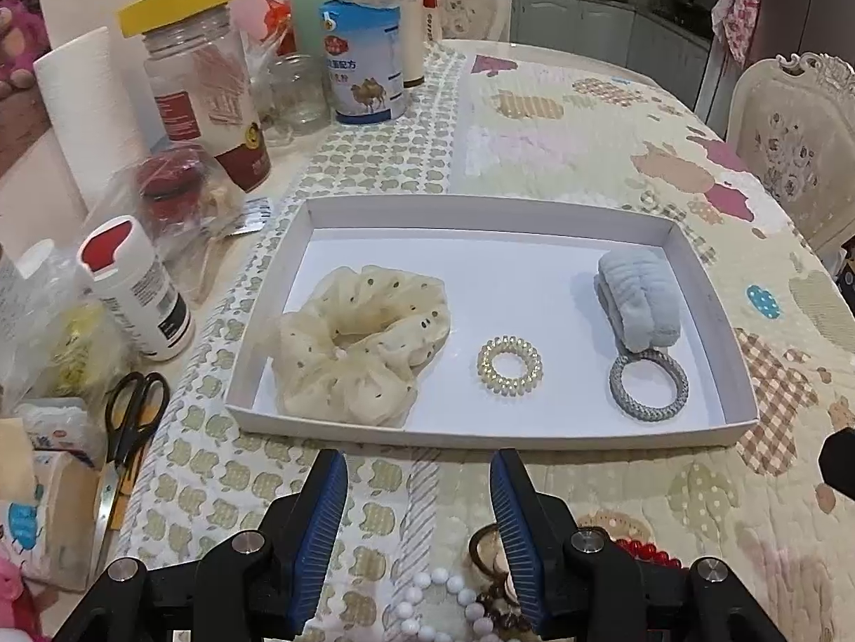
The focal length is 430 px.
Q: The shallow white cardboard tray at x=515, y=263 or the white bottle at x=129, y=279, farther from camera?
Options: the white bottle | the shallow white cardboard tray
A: the shallow white cardboard tray
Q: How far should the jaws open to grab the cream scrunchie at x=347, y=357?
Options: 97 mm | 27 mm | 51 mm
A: 97 mm
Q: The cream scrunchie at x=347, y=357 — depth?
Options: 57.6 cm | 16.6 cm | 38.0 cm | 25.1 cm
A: 25.1 cm
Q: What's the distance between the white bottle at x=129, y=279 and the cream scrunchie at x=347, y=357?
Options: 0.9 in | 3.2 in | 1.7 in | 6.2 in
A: 6.2 in
